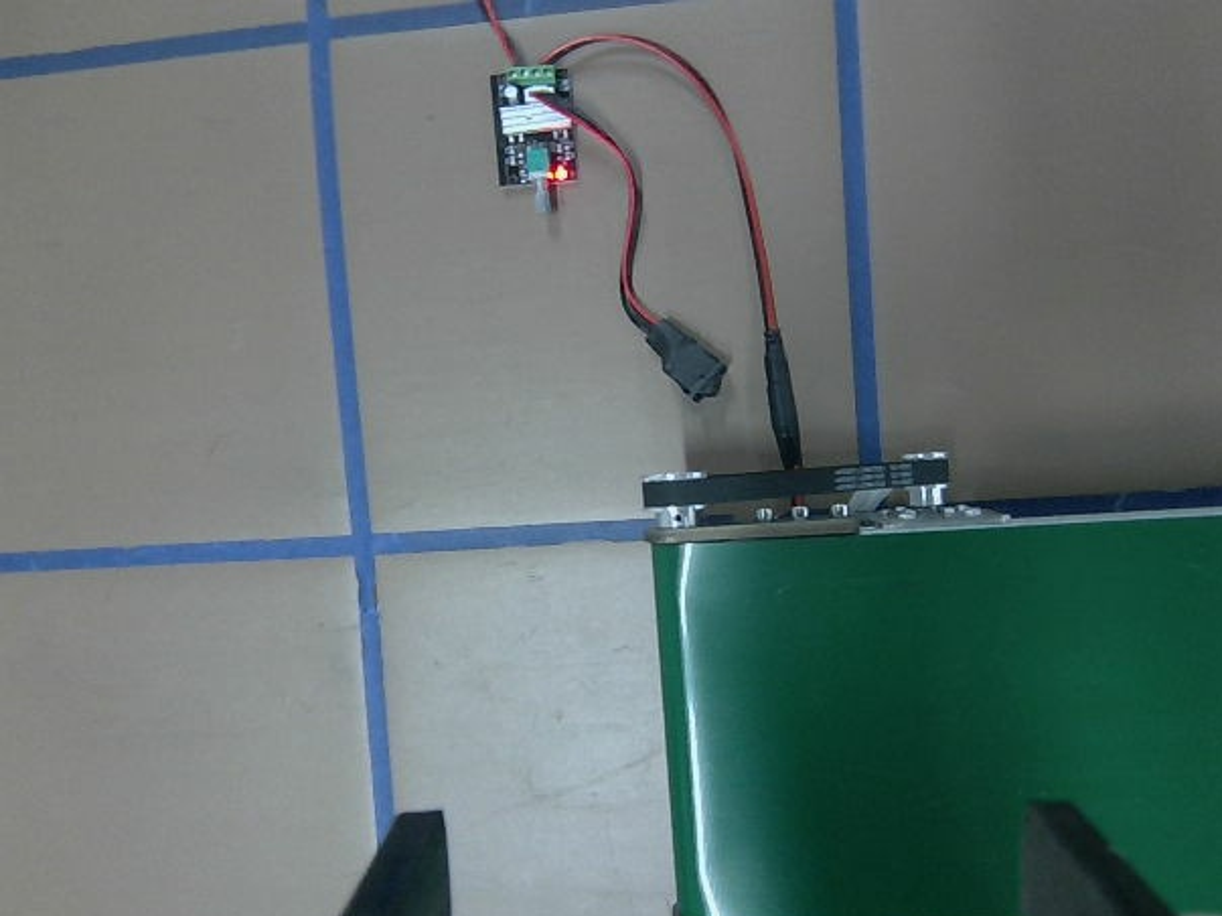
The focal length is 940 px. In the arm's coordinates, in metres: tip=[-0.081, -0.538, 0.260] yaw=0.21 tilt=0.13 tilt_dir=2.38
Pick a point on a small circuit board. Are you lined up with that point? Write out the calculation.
Small circuit board: at (533, 136)
Where the gripper would land: (730, 637)
Gap right in the image: about -0.081 m
Gap up in the image: about 0.214 m
Image right, in the arm's axes = (cos(yaw), sin(yaw)) = (cos(0.21), sin(0.21)) = (0.978, 0.208)
Image up, in the arm's axes = (-sin(yaw), cos(yaw)) = (-0.208, 0.978)
Move = gap right * image right + gap up * image up = -0.081 * (0.978, 0.208) + 0.214 * (-0.208, 0.978) = (-0.124, 0.192) m
New position = tip + move = (-0.081, -0.538) + (-0.124, 0.192) = (-0.205, -0.346) m
Length of the move = sqrt((-0.124)^2 + 0.192^2) = 0.229 m
Lined up (within 0.02 m)? 0.229 >= 0.02, so no
